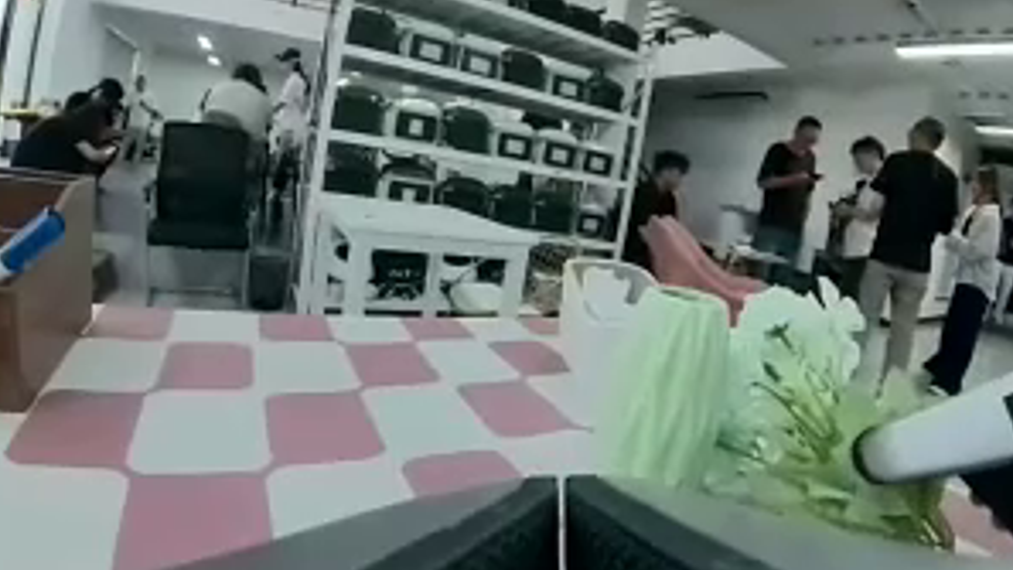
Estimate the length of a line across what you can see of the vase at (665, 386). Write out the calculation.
Real span: about 5.4 cm
Edge pixels: (602, 376), (727, 396)
Apparent span = sqrt((727 - 602)^2 + (396 - 376)^2) = 127 px
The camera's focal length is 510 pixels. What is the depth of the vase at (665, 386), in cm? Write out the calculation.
Depth = focal length * real span / apparent span = 510 * 5.4 / 127 = 21.7 cm
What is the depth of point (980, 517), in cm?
25.5
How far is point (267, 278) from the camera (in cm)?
258.4
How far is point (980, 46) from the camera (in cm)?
299.5
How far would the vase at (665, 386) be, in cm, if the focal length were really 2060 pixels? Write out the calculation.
Depth = focal length * real span / apparent span = 2060 * 5.4 / 127 = 87.6 cm
